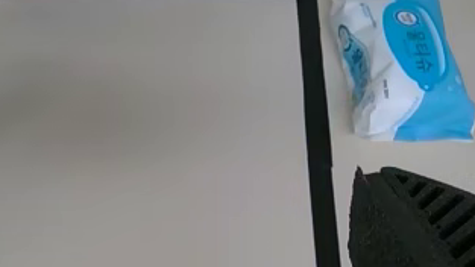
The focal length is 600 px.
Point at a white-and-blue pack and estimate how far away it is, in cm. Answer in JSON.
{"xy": [402, 72], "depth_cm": 44.2}
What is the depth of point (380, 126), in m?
0.45
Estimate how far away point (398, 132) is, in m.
0.46
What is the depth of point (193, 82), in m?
0.50
